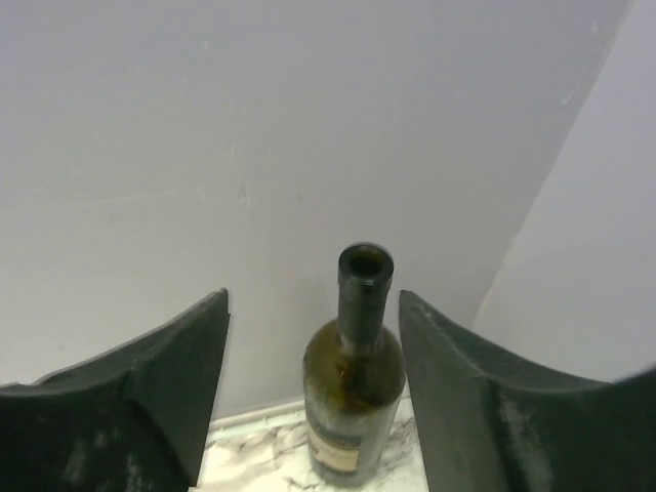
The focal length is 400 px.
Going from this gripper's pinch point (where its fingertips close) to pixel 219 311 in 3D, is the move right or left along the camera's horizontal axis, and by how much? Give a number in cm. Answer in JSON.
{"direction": "left", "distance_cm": 3.1}

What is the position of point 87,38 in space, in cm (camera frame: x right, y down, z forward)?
(-10.9, -9.4, 17.8)

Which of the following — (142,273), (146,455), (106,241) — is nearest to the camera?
(146,455)

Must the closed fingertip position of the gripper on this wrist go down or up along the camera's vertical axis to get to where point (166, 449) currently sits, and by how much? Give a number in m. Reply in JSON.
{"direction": "down", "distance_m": 0.026}

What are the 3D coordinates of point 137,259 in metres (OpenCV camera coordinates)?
(-0.132, 0.007, 0.272)

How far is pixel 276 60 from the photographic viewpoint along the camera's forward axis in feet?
0.672

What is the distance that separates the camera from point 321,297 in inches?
13.66

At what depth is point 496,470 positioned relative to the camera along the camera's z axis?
67mm

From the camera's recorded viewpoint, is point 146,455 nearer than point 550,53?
Yes

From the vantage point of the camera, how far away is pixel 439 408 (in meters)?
0.095

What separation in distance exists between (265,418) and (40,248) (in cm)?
29.2

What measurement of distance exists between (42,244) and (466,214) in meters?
0.297

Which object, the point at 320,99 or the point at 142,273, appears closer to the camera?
the point at 320,99

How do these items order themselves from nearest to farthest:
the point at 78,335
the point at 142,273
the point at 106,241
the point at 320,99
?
the point at 320,99
the point at 106,241
the point at 142,273
the point at 78,335

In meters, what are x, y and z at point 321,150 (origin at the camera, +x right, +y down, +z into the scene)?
(-0.006, -0.061, 0.247)

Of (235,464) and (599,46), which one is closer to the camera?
(599,46)

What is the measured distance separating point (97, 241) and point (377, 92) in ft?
0.643

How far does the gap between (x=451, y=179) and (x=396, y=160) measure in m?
0.050

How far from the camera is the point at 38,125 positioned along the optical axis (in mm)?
198

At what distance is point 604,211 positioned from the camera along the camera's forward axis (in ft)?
0.871

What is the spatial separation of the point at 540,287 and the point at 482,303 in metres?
0.091

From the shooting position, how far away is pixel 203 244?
0.908ft

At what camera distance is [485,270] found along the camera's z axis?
1.240ft

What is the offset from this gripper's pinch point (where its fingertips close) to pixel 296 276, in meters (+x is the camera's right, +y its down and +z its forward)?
(-0.022, 0.002, 0.172)

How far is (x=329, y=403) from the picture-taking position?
0.271 metres

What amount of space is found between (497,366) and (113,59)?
8.11 inches

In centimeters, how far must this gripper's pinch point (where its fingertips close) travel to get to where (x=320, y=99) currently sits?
12.8
